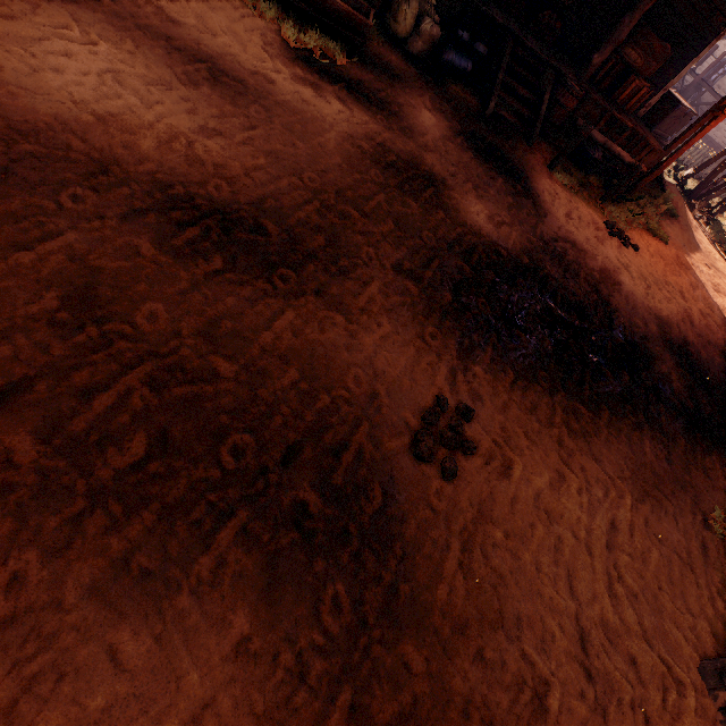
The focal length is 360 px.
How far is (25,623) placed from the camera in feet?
4.68

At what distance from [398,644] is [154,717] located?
3.81 feet

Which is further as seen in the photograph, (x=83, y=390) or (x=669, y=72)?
(x=669, y=72)

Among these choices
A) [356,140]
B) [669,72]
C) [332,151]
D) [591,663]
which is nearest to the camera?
[591,663]

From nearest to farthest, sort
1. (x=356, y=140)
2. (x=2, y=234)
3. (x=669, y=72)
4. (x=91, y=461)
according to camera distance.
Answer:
(x=91, y=461)
(x=2, y=234)
(x=356, y=140)
(x=669, y=72)

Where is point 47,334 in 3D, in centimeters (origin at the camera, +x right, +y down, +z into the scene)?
(-168, -15, 193)

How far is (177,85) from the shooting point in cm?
338

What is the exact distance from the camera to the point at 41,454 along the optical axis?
168 centimetres

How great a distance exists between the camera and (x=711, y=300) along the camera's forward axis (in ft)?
27.1

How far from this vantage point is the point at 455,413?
300 cm

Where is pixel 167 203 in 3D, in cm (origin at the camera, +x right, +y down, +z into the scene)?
(-145, -118, 270)

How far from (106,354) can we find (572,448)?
12.5 feet

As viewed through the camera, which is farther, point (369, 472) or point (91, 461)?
point (369, 472)

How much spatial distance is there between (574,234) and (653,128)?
7922 millimetres

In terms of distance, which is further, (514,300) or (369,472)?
(514,300)

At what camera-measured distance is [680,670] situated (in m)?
2.73

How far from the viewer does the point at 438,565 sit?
2.30 meters

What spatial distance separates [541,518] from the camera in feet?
9.37

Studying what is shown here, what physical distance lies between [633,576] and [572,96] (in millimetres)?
8902

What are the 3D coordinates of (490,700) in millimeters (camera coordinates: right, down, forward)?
(724, 1914, 2059)

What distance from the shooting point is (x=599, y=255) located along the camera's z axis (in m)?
6.27

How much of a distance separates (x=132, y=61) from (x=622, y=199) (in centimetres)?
927

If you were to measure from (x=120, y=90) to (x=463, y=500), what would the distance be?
14.0 ft
